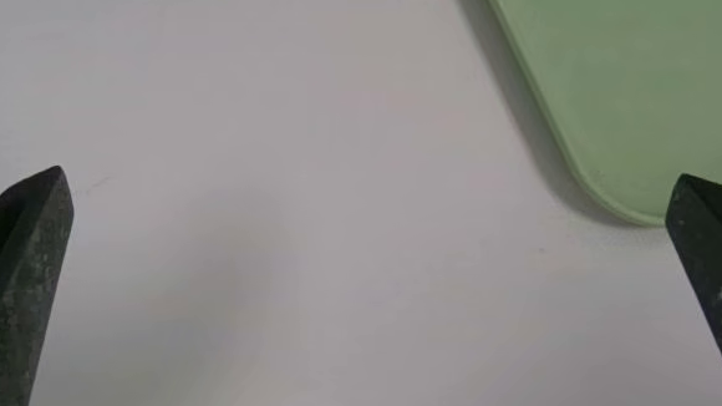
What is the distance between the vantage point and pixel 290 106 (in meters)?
0.279

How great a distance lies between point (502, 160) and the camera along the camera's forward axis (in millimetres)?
277

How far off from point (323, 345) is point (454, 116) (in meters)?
0.090

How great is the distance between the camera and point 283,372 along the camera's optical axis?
264mm

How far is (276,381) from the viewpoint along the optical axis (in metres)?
0.264

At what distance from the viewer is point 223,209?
0.273 metres

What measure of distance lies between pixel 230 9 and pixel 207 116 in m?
0.040

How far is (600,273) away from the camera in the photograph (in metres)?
0.271

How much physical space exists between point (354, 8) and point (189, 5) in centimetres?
5.8

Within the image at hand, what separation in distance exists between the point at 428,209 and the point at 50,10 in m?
0.153

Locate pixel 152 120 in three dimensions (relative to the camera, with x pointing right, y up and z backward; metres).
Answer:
(-0.073, 0.029, -0.278)

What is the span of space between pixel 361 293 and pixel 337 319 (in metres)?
0.012

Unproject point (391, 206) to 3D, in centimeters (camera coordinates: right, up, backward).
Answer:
(1.0, -0.1, -27.4)

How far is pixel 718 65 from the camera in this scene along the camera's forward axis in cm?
28.1

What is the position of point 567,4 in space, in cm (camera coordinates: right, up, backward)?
(7.0, 6.8, -28.4)

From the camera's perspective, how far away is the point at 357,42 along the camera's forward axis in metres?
0.283

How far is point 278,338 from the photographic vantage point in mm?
266

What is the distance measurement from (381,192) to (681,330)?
10.8 centimetres
